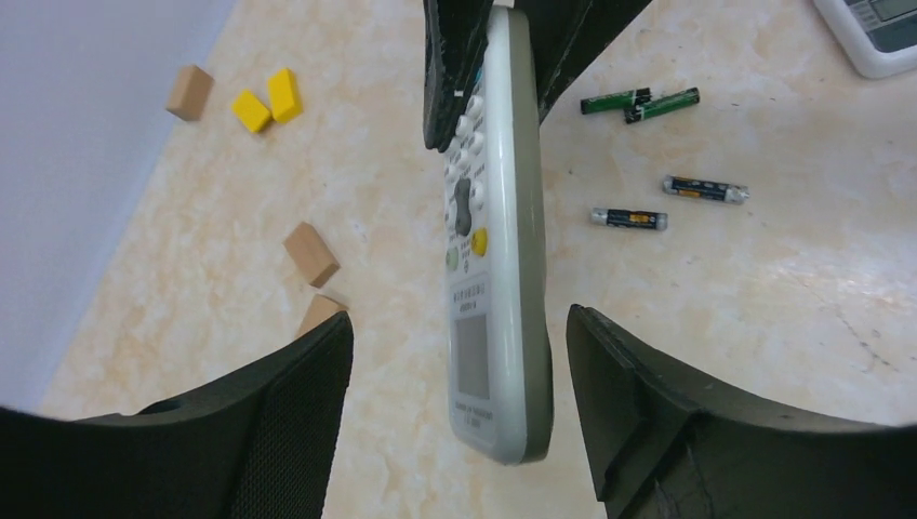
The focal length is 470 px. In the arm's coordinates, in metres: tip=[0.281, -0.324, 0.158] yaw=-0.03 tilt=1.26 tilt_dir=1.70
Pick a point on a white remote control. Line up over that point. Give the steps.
White remote control: pixel (493, 238)
Going straight down, the gripper lands at: (466, 320)
Error right in the image ≈ 0.022 m
Error up in the image ≈ 0.013 m
Image right, in the arm's axes = (cos(yaw), sin(yaw)) = (cos(-0.03), sin(-0.03)) = (1.000, -0.030)
Image up, in the arm's axes = (-sin(yaw), cos(yaw)) = (0.030, 1.000)
Move = error right * image right + error up * image up = 0.022 * (1.000, -0.030) + 0.013 * (0.030, 1.000) = (0.022, 0.012) m
Goal = tip + move = (0.281, -0.324) + (0.022, 0.012) = (0.303, -0.312) m
Distance to move = sqrt(0.022^2 + 0.012^2) = 0.025 m
Already lined up (within 0.02 m)? 0.025 >= 0.02, so no
